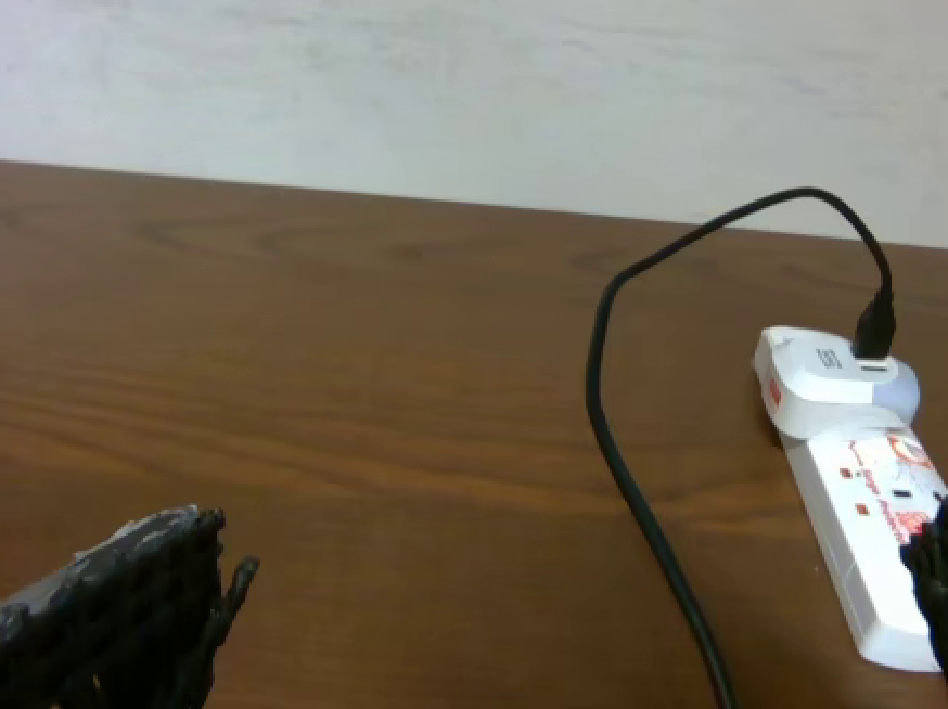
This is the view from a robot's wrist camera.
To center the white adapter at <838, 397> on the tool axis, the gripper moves 13 centimetres to the right and 10 centimetres down.
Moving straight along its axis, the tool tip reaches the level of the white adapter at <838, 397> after 21 centimetres.
